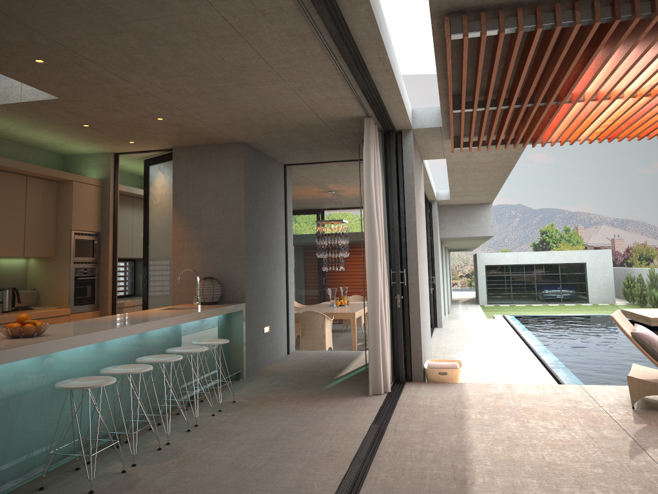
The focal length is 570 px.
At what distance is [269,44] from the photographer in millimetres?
4047

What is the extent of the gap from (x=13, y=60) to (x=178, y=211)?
3.36 m

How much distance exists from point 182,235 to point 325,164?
2.72 metres

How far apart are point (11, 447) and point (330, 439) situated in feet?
7.21

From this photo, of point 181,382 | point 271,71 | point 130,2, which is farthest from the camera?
point 181,382

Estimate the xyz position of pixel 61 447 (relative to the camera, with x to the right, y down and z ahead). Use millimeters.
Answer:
(-1744, 1303, 3835)

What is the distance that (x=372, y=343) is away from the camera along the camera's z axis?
6053mm

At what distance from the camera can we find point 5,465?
363 centimetres

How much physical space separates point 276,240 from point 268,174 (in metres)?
1.00

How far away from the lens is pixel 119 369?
4.36 m

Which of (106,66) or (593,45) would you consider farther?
(106,66)

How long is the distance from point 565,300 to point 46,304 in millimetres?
28231

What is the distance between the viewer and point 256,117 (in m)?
6.05

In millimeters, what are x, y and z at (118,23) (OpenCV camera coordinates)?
(-1381, -1460, 3621)

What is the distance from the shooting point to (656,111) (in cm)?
557

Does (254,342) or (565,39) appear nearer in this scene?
(565,39)

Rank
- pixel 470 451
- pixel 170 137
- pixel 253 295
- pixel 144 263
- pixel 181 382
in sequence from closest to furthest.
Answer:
pixel 470 451 < pixel 181 382 < pixel 170 137 < pixel 253 295 < pixel 144 263

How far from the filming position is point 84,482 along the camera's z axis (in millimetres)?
3800

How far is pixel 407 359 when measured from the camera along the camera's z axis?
675cm

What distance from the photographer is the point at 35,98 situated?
5.26m

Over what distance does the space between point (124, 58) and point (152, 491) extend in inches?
119

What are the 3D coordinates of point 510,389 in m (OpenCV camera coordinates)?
(1.92, 1.50, 6.18)

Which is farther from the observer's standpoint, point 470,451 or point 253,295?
point 253,295
